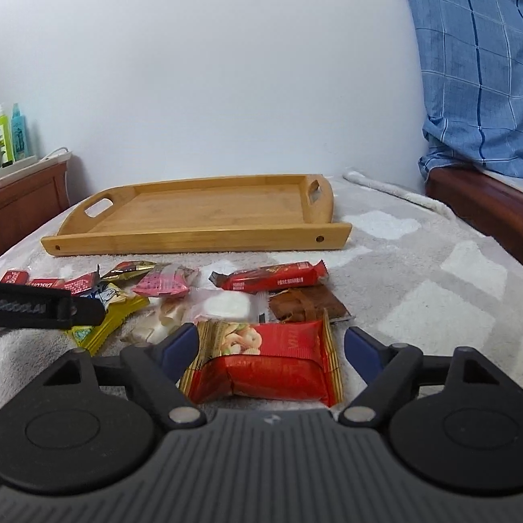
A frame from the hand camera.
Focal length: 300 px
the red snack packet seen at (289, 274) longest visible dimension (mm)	90
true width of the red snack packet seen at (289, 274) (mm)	19
